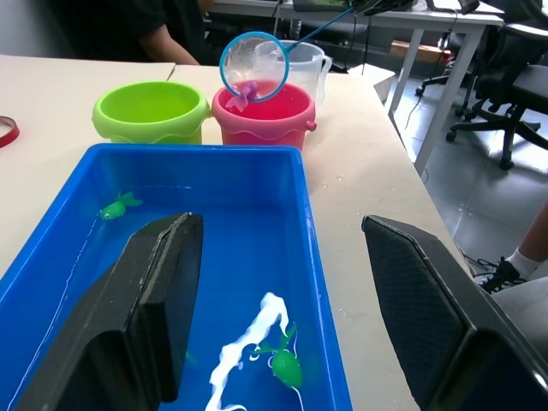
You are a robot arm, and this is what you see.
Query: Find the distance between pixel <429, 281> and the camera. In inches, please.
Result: around 2.5 inches
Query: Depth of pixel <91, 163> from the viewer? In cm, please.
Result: around 29.6 centimeters
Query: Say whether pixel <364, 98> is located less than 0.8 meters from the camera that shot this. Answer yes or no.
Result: yes
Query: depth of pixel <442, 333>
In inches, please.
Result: around 2.4 inches
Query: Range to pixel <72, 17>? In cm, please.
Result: around 85.1 centimeters
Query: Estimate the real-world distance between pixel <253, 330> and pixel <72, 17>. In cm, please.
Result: around 97.6 centimeters
